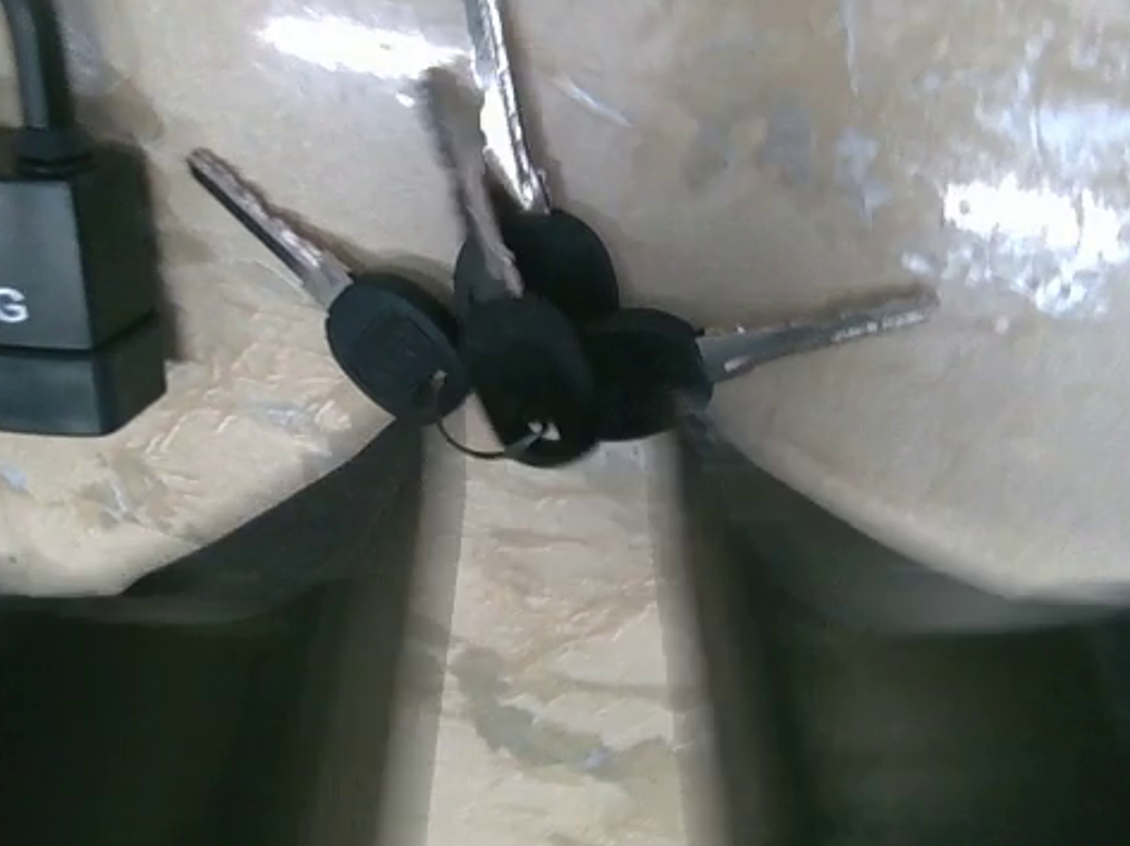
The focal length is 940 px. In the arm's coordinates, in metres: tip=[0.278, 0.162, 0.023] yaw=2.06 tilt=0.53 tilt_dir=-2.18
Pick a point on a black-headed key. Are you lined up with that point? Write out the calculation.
Black-headed key: at (529, 369)
Going straight down, the gripper lands at: (557, 397)
Gap right in the image ≈ -0.006 m
Gap up in the image ≈ 0.004 m
Image right, in the arm's axes = (cos(yaw), sin(yaw)) = (cos(2.06), sin(2.06)) = (-0.470, 0.883)
Image up, in the arm's axes = (-sin(yaw), cos(yaw)) = (-0.883, -0.470)
Move = gap right × image right + gap up × image up = -0.006 × (-0.470, 0.883) + 0.004 × (-0.883, -0.470) = (-0.001, -0.007) m
New position = tip + move = (0.278, 0.162) + (-0.001, -0.007) = (0.277, 0.155) m
Distance to move = √((-0.001)² + (-0.007)²) = 0.007 m
Lined up (within 0.02 m)? 0.007 < 0.02, so yes
